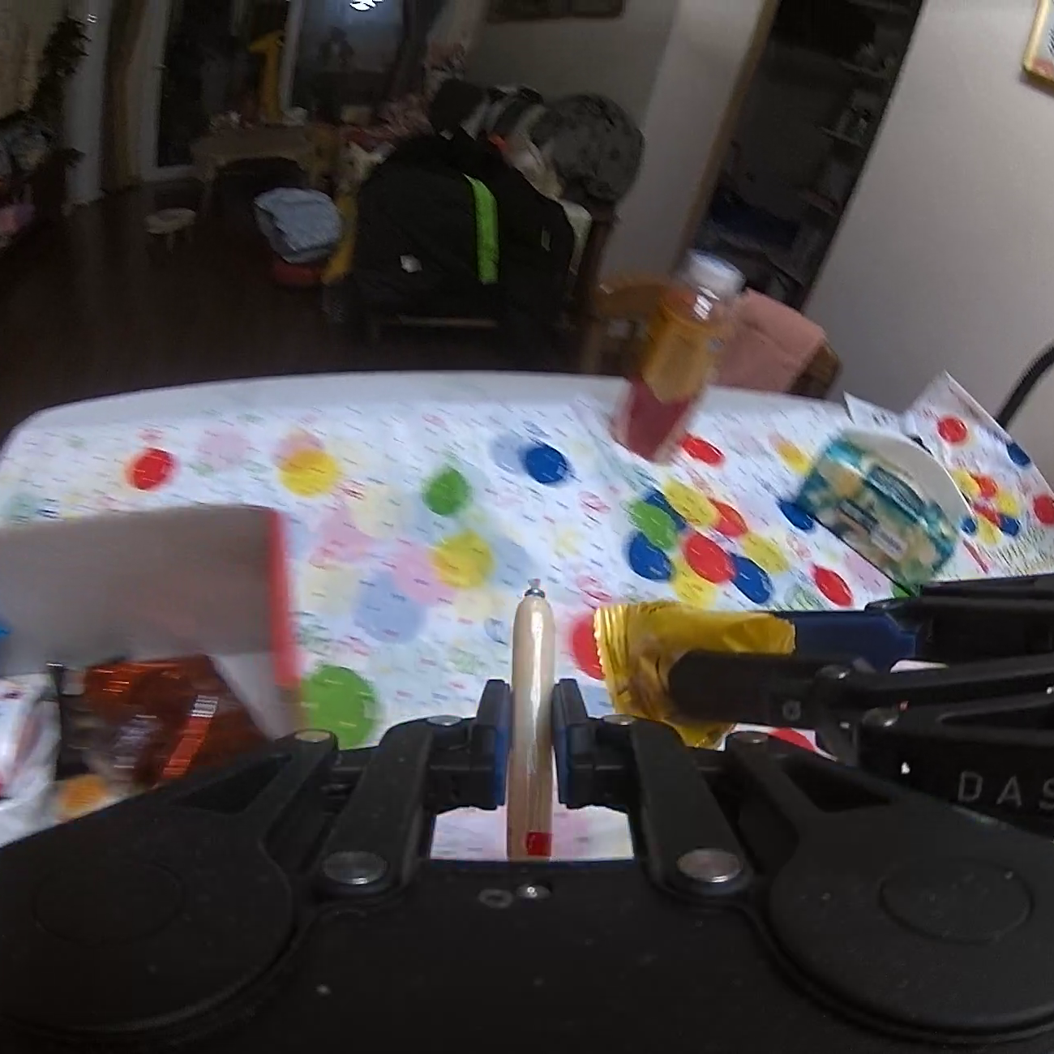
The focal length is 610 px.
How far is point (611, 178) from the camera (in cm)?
174.3
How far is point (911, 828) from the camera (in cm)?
6.0
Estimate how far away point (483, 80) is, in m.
3.02
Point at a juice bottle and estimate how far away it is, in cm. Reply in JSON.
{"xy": [684, 335], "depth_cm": 44.8}
